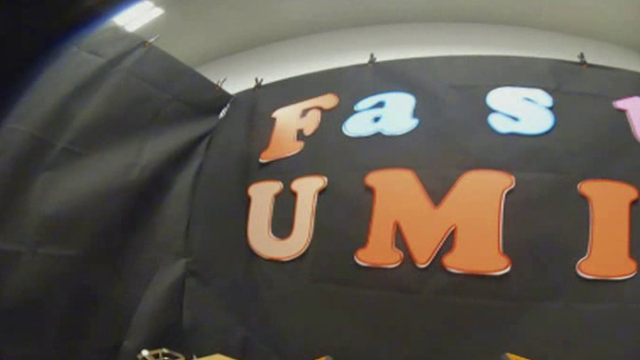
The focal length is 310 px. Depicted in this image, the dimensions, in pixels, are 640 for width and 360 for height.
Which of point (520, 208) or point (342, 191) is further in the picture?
point (342, 191)

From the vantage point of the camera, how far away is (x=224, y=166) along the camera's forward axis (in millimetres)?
1159

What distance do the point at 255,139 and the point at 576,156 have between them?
1036 mm

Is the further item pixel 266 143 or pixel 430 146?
pixel 266 143

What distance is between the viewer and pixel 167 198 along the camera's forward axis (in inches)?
41.77

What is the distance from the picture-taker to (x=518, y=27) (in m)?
1.440

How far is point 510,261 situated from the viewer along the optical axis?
58.9 cm

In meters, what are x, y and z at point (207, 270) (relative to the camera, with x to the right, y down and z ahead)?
(-0.424, 0.331, 1.037)

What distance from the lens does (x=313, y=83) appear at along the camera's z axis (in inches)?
45.32

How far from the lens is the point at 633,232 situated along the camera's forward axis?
0.451 m

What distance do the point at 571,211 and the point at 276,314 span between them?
2.894ft

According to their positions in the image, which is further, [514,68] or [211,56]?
[211,56]

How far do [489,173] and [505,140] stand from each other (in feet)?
0.404

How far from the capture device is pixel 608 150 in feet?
1.836

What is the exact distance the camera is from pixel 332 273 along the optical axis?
0.804 metres

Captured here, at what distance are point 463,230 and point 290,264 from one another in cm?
50.3

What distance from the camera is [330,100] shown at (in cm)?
103.9

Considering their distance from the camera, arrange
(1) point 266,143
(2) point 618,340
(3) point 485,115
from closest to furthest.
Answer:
(2) point 618,340
(3) point 485,115
(1) point 266,143

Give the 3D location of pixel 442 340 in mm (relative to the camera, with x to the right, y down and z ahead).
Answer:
(273, 430, 596)

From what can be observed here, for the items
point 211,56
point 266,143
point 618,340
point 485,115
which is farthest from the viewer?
point 211,56

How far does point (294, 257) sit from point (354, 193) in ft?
0.892

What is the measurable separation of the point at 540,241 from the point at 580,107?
0.485 metres

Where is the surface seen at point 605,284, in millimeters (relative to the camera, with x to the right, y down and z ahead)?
(638, 240, 447)
